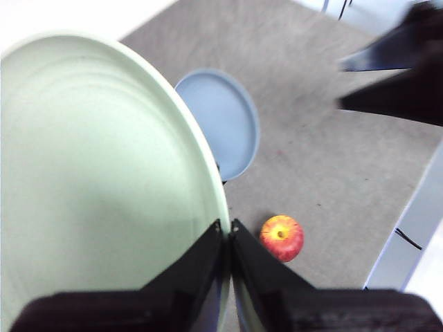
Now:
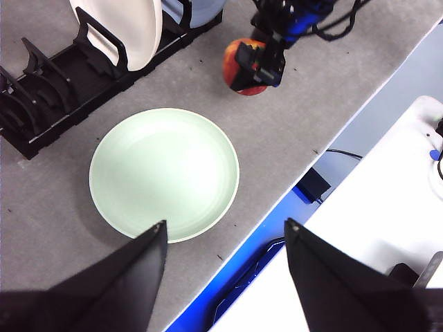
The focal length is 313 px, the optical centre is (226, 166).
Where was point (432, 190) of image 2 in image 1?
out of view
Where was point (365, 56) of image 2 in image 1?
[384, 181]
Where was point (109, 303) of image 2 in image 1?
on the gripper
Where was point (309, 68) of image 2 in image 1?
[333, 202]
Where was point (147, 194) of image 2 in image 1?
out of view
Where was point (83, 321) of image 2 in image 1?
on the gripper
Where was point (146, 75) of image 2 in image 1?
hidden
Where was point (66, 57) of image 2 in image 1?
hidden
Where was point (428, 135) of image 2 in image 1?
out of view
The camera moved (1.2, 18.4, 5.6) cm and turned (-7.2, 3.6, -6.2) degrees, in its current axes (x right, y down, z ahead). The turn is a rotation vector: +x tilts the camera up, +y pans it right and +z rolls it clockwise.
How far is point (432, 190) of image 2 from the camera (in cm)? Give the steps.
Match in image 1: out of view, so can't triangulate
Estimated depth ~ 48.4 cm
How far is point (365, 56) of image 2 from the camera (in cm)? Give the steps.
Match in image 1: (384, 181)
Lens distortion: small
With the camera's turn undone = (384, 181) rotated by (7.2, -3.6, 6.2) degrees = (360, 157)
Shift in y = 157 - 56 = 101 px
Pixels from centre = 157 - 166 = -9 px
Depth = (focal length * move down - pixels from centre * move ahead) / shift = (313 * 18.4 - (-9) * 5.6) / 101 = (5759.2 - (-50.4)) / 101 = 5809.6 / 101 = 57.5 cm
